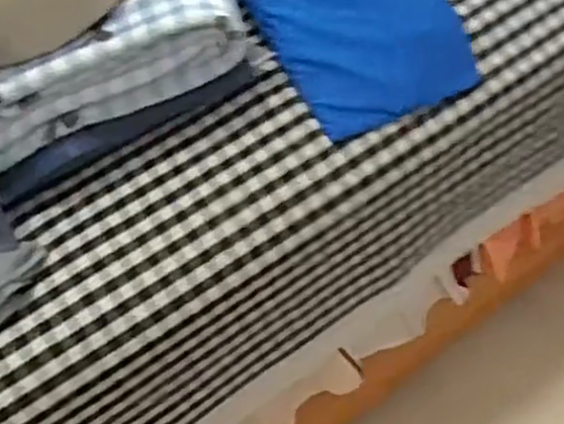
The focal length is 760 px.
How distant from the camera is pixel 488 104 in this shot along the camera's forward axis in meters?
0.853

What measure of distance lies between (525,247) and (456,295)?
0.469 ft

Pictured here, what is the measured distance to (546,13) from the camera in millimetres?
874

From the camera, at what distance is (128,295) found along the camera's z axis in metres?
0.781

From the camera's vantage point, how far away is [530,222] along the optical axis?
1093 mm

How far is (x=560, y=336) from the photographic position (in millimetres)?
1312

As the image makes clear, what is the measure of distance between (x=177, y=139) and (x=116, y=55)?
0.148 meters

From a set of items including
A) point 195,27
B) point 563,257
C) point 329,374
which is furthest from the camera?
point 563,257

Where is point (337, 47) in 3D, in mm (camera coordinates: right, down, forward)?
(60, -179, 820)

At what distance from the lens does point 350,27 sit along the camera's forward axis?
2.693ft

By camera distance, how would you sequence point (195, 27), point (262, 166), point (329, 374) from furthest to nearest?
1. point (329, 374)
2. point (262, 166)
3. point (195, 27)

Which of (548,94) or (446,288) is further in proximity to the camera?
(446,288)

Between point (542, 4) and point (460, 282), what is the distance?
432 millimetres

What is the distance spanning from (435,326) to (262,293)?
0.514 m

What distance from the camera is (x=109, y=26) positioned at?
2.478 ft

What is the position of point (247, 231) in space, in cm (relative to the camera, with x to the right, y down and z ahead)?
(-3.5, 1.9, 79.7)

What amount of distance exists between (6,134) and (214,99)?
222 millimetres

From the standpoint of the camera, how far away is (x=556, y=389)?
1317mm

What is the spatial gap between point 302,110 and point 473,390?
25.75 inches

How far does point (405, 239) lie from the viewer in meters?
0.915

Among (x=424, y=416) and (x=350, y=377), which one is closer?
(x=350, y=377)

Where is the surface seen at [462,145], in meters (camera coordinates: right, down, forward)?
(0.210, -0.077, 0.869)

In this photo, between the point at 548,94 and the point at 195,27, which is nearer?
the point at 195,27
